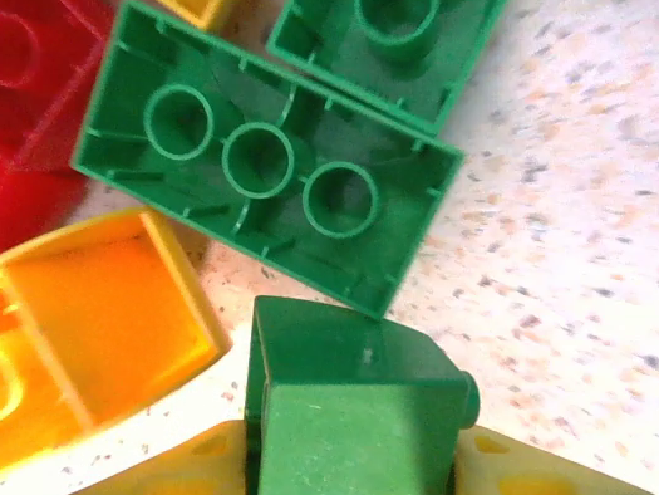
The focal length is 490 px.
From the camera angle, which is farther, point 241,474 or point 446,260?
point 446,260

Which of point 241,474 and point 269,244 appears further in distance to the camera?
point 269,244

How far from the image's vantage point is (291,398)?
0.062 meters

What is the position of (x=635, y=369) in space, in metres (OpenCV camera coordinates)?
(0.064, 0.026, 0.099)

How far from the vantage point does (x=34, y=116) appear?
0.097 metres

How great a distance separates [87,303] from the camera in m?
0.086

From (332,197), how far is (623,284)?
0.062 m

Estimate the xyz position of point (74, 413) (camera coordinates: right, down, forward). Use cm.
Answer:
(-4.0, 2.6, 7.7)

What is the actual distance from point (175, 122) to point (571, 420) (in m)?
0.102

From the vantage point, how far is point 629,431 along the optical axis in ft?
0.330

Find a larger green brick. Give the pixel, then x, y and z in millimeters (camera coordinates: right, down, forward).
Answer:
(269, 171), at (-12, -15, 102)

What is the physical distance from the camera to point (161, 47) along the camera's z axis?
93 millimetres

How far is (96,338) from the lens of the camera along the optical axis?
0.084 m

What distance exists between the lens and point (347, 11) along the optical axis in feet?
0.322

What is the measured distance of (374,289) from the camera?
0.297 feet

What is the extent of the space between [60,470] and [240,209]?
9.3cm

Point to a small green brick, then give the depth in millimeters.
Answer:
[357,447], 65 millimeters

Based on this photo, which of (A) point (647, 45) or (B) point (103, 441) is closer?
(A) point (647, 45)

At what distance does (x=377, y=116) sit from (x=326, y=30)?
0.098 ft
